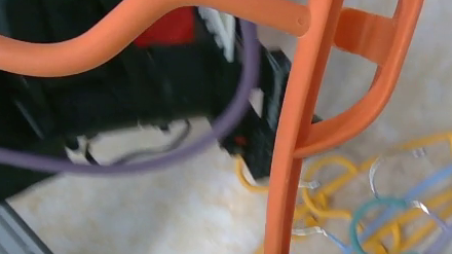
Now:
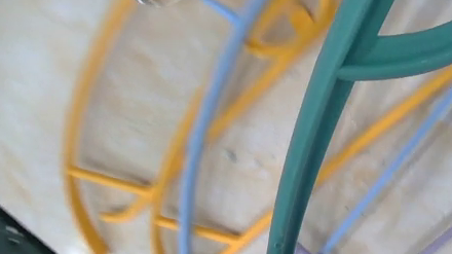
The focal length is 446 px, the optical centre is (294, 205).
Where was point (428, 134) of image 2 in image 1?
out of view
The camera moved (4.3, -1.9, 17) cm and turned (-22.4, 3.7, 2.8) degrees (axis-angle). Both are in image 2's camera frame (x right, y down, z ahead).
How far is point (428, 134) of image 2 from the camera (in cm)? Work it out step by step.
In image 1: out of view, so can't triangulate
Depth by eye ≈ 24.6 cm
